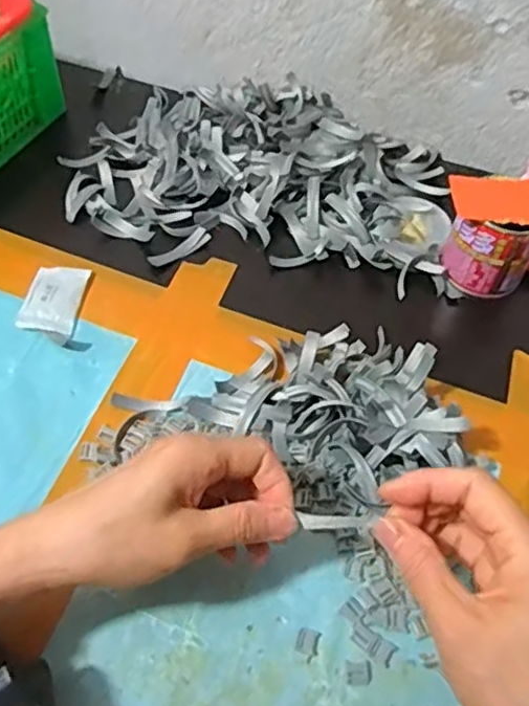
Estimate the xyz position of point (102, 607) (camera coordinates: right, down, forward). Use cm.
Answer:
(-9.0, 14.1, 37.1)

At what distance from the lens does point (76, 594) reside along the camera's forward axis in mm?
373

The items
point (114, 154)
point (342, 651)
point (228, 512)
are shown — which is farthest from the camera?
point (114, 154)

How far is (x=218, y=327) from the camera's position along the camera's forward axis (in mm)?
504

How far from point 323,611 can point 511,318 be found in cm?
30.8

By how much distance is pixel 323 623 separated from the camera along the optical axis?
376 mm

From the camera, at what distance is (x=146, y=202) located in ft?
1.869

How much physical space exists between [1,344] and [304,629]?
279mm

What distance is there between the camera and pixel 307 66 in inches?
24.52

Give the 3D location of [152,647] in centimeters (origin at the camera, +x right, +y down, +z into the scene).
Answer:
(-6.0, 15.9, 36.1)

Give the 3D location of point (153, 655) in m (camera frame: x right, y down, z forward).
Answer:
(-0.059, 0.161, 0.359)

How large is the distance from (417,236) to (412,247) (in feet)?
0.058

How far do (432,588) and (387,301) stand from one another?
0.956ft

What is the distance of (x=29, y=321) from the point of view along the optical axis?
47.7 cm

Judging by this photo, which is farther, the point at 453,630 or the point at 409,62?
the point at 409,62

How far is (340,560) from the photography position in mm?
396

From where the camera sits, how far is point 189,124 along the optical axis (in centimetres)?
63.2

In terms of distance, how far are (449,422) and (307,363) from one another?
10.3cm

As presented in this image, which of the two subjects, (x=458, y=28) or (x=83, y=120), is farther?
(x=83, y=120)

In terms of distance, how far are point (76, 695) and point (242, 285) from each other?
0.305 m

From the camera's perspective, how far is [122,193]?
580 millimetres

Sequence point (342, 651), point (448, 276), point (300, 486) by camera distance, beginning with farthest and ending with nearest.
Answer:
point (448, 276), point (300, 486), point (342, 651)
